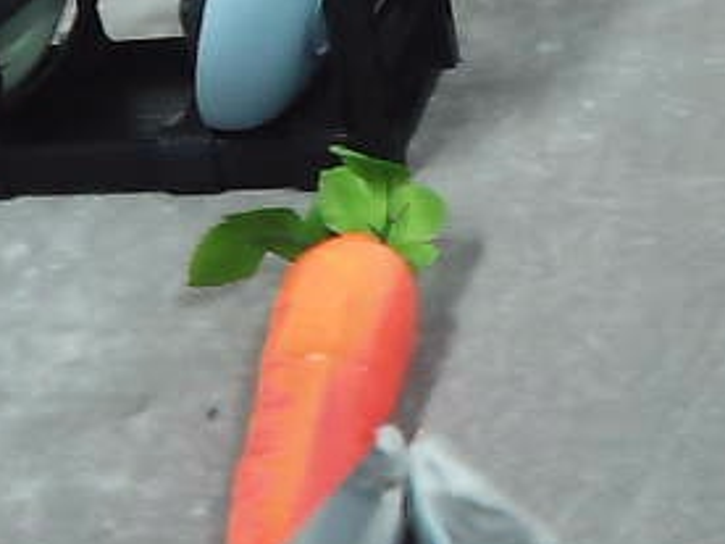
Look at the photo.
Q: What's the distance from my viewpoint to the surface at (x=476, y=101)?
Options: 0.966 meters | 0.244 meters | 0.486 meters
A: 0.486 meters
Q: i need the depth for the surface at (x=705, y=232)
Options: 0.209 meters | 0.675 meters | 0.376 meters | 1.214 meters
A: 0.376 meters
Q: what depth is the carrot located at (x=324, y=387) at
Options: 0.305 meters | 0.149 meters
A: 0.305 meters
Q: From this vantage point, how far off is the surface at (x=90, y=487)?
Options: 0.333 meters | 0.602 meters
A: 0.333 meters
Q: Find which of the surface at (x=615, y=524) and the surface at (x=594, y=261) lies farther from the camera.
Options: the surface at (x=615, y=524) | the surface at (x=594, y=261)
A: the surface at (x=594, y=261)
